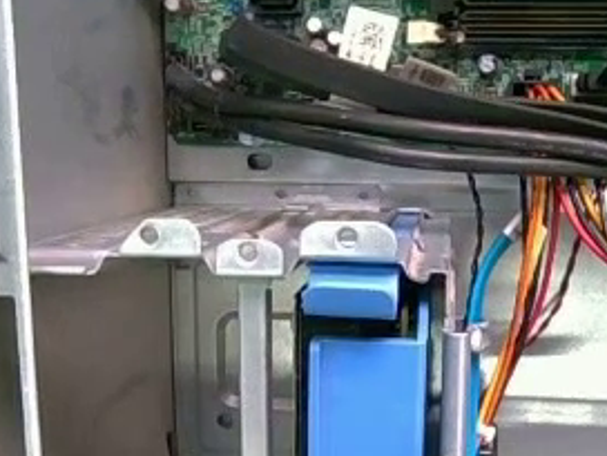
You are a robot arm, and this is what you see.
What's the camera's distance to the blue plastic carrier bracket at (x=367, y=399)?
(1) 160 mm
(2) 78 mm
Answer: 1
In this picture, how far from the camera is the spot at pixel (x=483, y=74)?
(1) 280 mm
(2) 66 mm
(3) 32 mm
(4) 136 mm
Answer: 1
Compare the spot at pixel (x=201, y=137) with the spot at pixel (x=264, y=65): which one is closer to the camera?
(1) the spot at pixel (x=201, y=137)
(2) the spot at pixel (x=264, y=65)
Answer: 2
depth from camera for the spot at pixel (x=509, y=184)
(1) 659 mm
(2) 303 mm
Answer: 2
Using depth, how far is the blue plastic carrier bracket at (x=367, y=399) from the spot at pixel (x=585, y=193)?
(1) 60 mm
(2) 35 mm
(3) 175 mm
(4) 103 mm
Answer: 4
